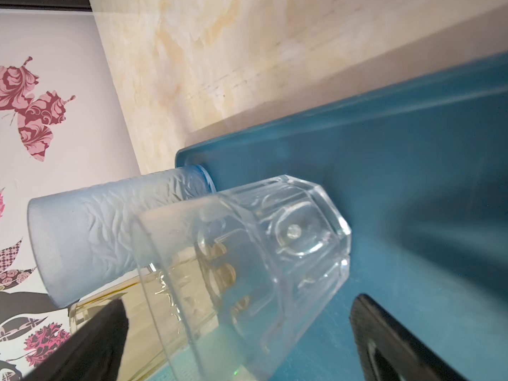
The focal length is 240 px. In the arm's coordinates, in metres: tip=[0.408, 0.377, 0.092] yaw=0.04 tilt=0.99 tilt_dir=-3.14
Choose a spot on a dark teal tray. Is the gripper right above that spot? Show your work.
Dark teal tray: pixel (448, 160)
Where the gripper would land: (340, 241)
Error right in the picture ≈ 0.031 m
Error up in the picture ≈ 0.055 m
Picture right, in the arm's axes = (cos(yaw), sin(yaw)) = (cos(0.04), sin(0.04)) = (0.999, 0.040)
Picture up, in the arm's axes = (-sin(yaw), cos(yaw)) = (-0.040, 0.999)
Move = error right × picture right + error up × picture up = 0.031 × (0.999, 0.040) + 0.055 × (-0.040, 0.999) = (0.029, 0.056) m
Target = tip + move = (0.408, 0.377) + (0.029, 0.056) = (0.437, 0.433) m
Distance to move = √(0.029² + 0.056²) = 0.063 m
Lined up (within 0.02 m)? 0.063 ≥ 0.02, so no
